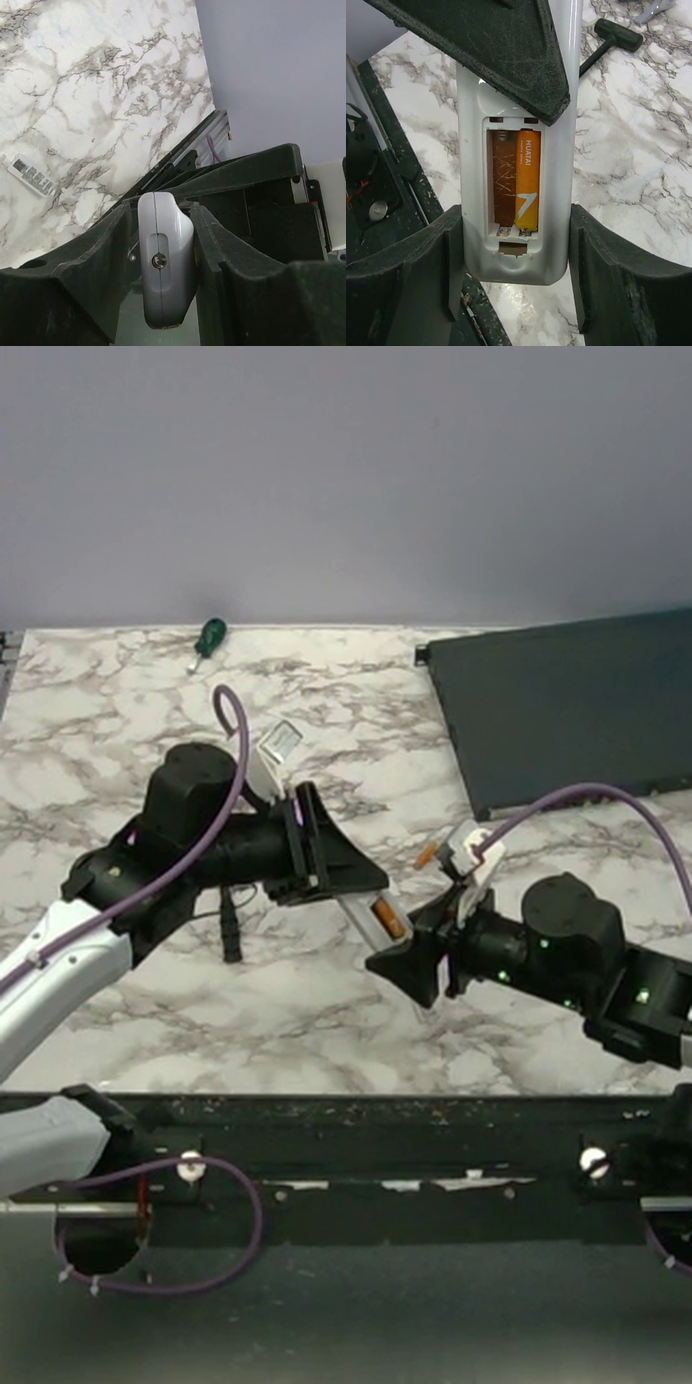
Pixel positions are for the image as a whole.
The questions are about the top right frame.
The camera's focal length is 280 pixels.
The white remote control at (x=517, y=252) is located 3.0 cm from the end effector's fingertips.
